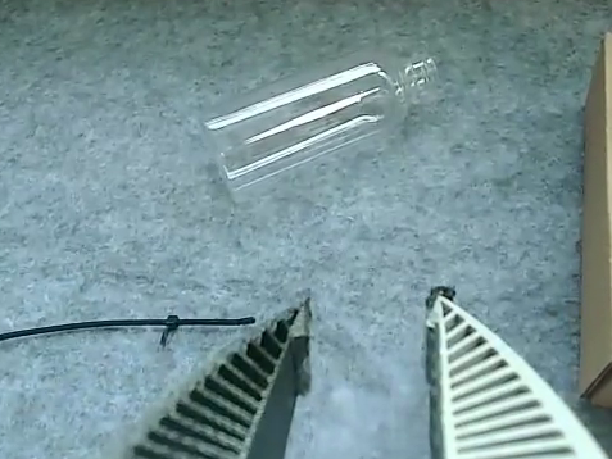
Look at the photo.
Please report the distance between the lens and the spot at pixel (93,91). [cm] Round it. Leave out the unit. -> 32
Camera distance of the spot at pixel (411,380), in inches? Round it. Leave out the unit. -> 8
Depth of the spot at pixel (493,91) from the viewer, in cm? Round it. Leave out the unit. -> 29
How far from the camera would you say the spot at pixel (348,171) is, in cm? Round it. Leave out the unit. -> 27
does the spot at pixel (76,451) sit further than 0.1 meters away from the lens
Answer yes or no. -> Yes.
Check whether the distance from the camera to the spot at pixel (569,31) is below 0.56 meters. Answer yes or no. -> Yes.
